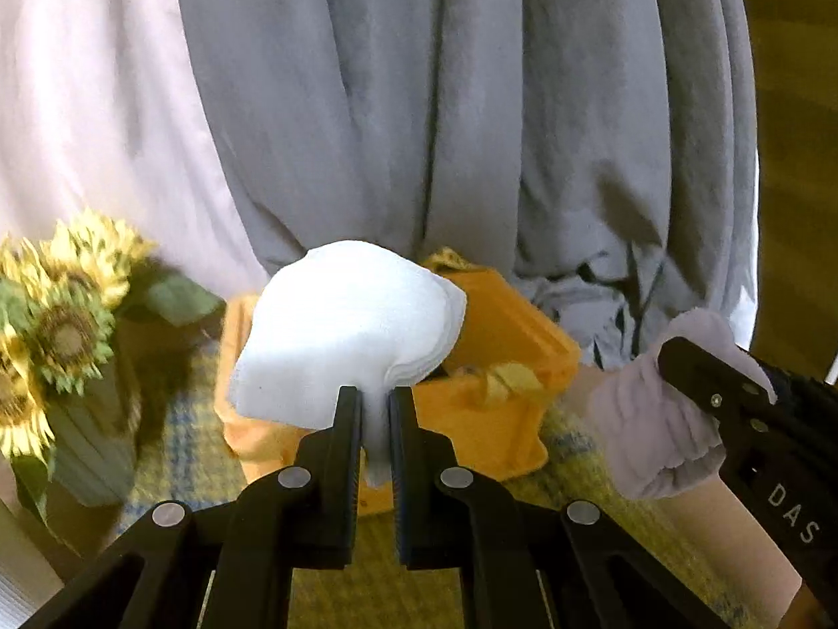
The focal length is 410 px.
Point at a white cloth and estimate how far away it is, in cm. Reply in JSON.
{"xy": [354, 314], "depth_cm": 13.3}
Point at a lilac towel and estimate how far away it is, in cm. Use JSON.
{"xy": [662, 447], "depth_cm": 13.7}
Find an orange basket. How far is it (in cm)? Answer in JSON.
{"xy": [492, 423], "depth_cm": 31.9}
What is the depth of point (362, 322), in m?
0.131
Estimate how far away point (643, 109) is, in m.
0.349
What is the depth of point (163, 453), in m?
0.379
